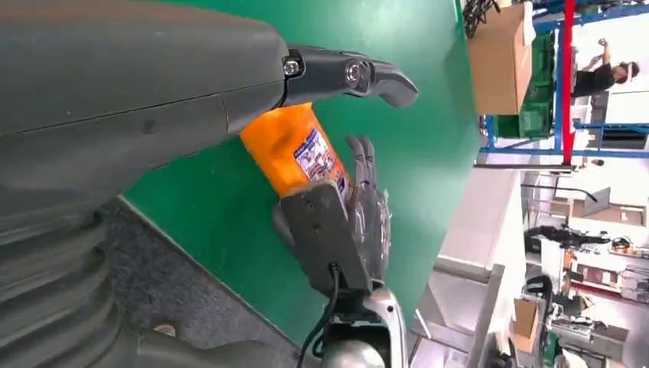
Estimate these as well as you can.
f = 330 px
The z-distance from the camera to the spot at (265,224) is 37.0 centimeters.
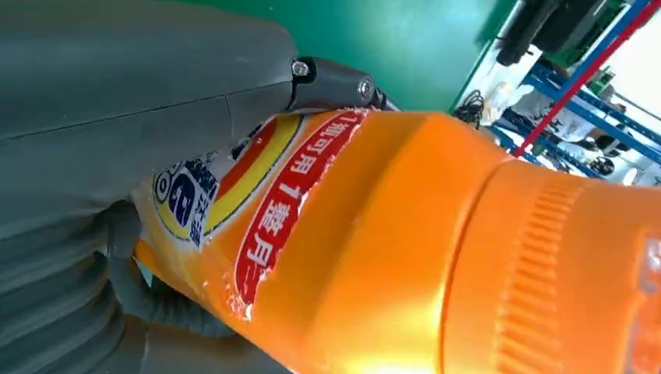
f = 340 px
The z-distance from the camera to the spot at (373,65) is 46.0 centimeters.
